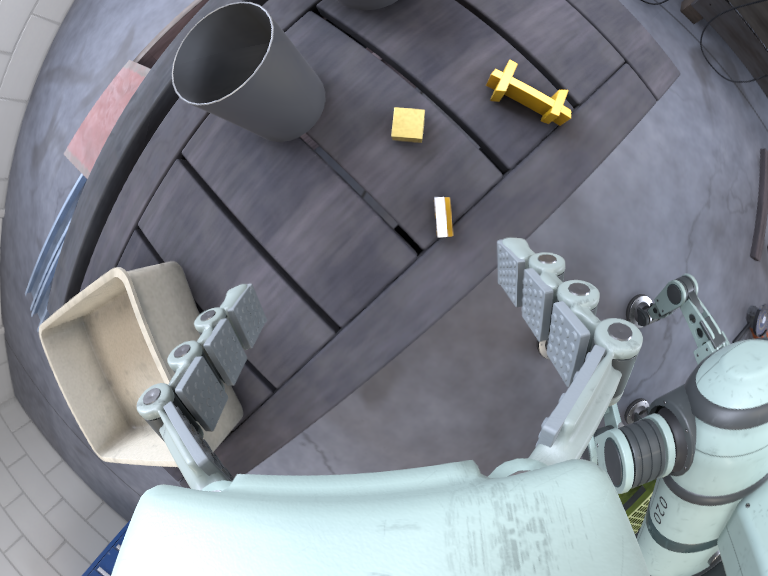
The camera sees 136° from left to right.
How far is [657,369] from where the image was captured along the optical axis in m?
0.720

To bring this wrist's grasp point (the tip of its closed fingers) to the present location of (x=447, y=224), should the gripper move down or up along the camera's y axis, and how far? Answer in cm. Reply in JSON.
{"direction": "up", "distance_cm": 5.0}

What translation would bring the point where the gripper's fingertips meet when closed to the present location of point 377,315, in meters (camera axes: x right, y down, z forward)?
(-0.002, 0.028, 0.148)

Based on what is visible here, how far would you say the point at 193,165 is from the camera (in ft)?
0.940

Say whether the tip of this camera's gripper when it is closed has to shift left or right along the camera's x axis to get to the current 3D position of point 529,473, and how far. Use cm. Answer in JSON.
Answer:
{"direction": "right", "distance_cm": 2.5}

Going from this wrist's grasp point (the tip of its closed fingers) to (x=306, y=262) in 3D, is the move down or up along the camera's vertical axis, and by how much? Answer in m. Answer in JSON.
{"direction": "up", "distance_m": 0.021}

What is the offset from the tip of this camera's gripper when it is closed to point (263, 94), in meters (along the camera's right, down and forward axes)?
(-0.074, -0.123, 0.026)

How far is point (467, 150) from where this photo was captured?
0.260 metres

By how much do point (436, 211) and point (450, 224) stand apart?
1.7cm

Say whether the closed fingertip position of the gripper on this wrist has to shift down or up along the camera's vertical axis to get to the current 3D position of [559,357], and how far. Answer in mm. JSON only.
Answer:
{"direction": "down", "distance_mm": 25}

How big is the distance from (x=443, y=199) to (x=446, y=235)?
30 mm

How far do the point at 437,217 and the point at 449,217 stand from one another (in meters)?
0.012

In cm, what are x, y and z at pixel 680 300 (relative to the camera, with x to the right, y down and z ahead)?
(63.3, 2.7, 48.7)

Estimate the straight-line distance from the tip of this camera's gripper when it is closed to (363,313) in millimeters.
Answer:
153

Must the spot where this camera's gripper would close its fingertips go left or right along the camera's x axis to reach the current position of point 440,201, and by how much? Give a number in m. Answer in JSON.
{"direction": "right", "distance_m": 0.051}

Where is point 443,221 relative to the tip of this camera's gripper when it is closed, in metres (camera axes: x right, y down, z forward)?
(0.053, -0.052, 0.110)

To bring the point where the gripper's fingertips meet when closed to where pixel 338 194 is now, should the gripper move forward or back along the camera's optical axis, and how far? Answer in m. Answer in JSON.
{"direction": "forward", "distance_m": 0.130}

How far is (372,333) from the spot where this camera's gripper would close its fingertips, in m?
0.159

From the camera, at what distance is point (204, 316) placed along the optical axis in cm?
12.4

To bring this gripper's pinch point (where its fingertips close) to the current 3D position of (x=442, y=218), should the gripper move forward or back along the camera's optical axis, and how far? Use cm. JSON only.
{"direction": "forward", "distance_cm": 10.9}
